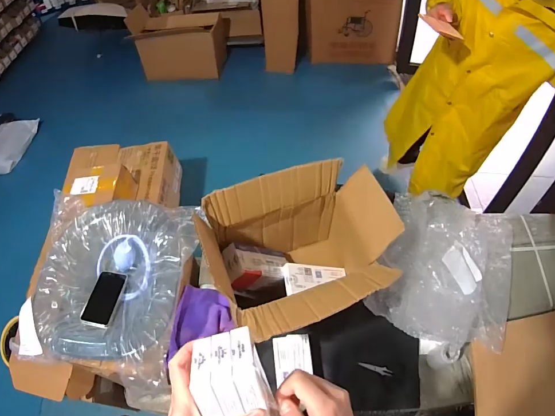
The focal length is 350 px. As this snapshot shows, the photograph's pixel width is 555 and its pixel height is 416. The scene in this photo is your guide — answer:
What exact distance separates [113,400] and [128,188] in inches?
30.18

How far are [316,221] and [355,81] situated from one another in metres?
1.999

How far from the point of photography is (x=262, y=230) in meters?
0.734

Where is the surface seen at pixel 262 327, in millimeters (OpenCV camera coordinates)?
(-18, 180, 513)

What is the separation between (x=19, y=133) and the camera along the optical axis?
1.960 meters

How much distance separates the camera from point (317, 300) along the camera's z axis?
54.7 centimetres

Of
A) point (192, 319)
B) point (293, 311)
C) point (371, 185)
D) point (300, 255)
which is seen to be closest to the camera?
point (293, 311)

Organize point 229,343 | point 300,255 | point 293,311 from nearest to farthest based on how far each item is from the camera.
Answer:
point 229,343 < point 293,311 < point 300,255

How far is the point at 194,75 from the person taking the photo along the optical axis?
2.426 meters

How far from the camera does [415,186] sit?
141.1 cm

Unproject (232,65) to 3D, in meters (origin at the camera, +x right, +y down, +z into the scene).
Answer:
(-0.308, -1.081, 2.502)

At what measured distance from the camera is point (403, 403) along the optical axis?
0.646 metres

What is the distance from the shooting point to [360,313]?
29.24 inches

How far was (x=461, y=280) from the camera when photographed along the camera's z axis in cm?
61.5

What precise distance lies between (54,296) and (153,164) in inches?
31.48

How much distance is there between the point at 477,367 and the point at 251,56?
2430 millimetres

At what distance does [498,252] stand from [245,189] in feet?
2.261

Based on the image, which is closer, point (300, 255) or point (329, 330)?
point (329, 330)

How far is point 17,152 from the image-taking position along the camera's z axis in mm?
1943

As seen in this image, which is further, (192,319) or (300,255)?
(300,255)

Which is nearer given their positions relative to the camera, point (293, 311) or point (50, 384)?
point (293, 311)

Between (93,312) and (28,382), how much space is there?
430 millimetres

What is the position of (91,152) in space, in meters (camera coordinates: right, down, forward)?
(-0.826, -0.254, 1.413)
